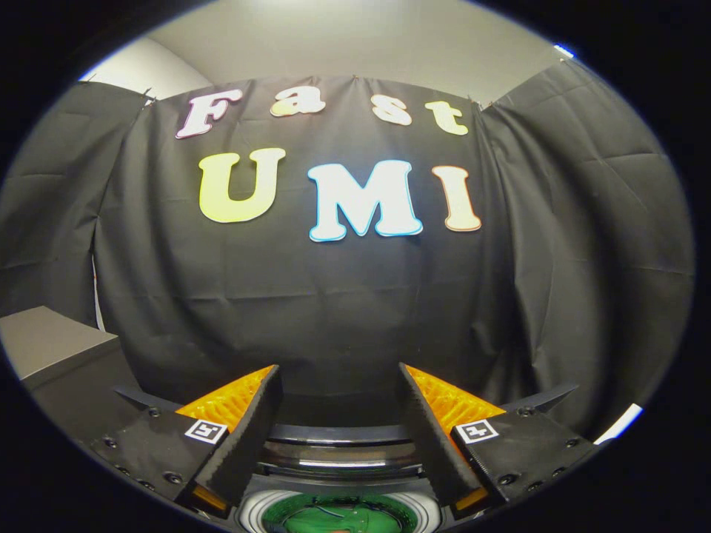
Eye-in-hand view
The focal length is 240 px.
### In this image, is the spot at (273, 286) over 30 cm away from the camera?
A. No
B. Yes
B

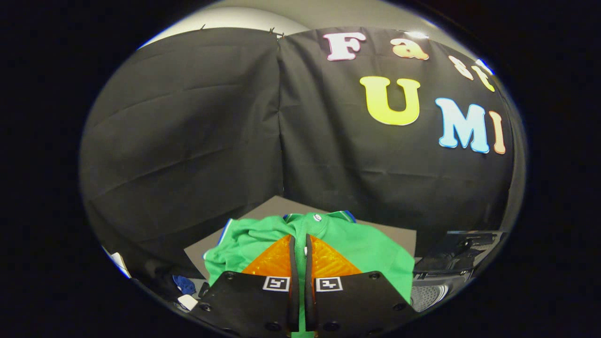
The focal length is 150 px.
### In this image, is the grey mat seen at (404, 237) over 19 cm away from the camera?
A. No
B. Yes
B

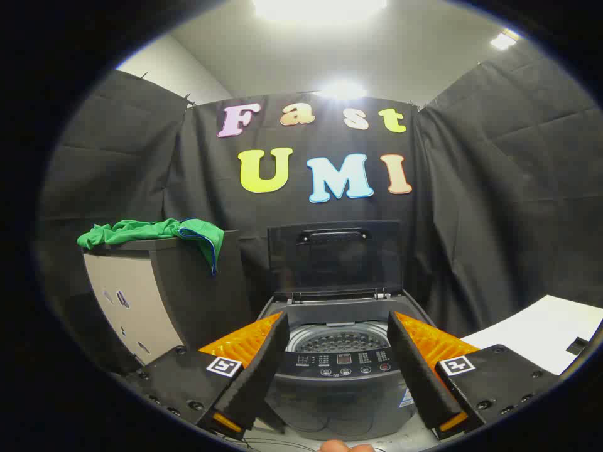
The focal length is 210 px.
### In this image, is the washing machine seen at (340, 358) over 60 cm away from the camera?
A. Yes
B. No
B

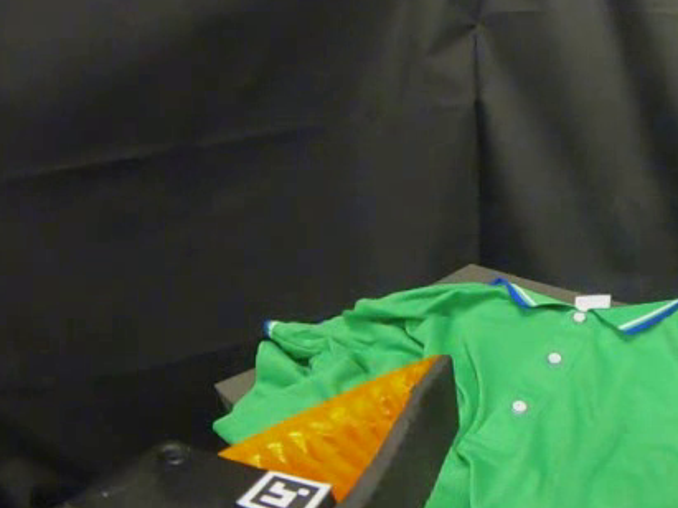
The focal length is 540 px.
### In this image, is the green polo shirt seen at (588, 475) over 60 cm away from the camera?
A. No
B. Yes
A

